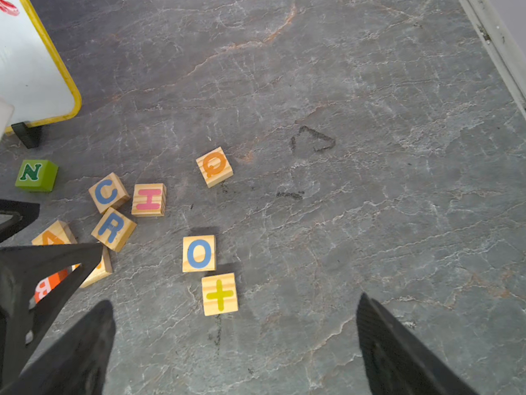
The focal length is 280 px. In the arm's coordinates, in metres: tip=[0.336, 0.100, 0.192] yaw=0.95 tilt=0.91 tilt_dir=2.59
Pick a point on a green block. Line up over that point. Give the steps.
Green block: at (38, 171)
Going straight down, the gripper lands at: (250, 309)
Error right in the image ~ -0.223 m
Error up in the image ~ 0.119 m
Image right, in the arm's axes = (cos(yaw), sin(yaw)) = (cos(0.95), sin(0.95)) = (0.582, 0.813)
Image up, in the arm's axes = (-sin(yaw), cos(yaw)) = (-0.813, 0.582)
Move = error right * image right + error up * image up = -0.223 * (0.582, 0.813) + 0.119 * (-0.813, 0.582) = (-0.227, -0.112) m
New position = tip + move = (0.336, 0.100) + (-0.227, -0.112) = (0.109, -0.012) m
Distance to move = sqrt((-0.227)**2 + (-0.112)**2) = 0.253 m
Lined up to begin with (within 0.02 m)? 0.253 >= 0.02, so no
